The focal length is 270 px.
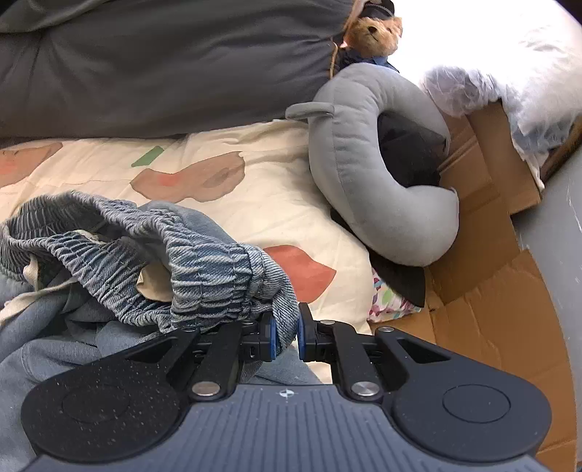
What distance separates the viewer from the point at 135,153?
13.66 inches

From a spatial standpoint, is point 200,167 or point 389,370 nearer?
point 389,370

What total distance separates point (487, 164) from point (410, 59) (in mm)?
226

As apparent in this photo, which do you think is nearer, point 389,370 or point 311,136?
point 389,370

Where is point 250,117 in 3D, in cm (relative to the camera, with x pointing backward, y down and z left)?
(-36.2, -17.2, 5.8)

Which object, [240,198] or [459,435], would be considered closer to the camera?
[459,435]

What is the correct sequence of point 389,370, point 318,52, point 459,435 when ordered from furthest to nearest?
point 318,52
point 389,370
point 459,435

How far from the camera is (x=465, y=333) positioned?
33.0 centimetres

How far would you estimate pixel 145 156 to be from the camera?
34.8cm

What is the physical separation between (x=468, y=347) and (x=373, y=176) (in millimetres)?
290

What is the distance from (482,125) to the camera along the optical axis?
318 mm

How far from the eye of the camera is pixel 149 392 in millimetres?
50

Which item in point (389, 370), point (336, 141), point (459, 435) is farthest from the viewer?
point (336, 141)

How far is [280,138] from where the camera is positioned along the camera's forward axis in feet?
1.211

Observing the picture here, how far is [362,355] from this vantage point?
72 mm

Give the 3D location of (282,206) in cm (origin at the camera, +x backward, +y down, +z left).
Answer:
(-31.4, -3.5, 1.0)

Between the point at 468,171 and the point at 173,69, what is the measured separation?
0.457m

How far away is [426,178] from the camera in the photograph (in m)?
0.367

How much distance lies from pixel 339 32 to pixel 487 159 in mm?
300

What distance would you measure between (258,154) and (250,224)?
111 mm

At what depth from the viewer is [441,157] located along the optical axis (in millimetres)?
384

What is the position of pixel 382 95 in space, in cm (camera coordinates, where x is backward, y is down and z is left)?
(-32.4, -19.5, -12.6)

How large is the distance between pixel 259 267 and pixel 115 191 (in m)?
0.289
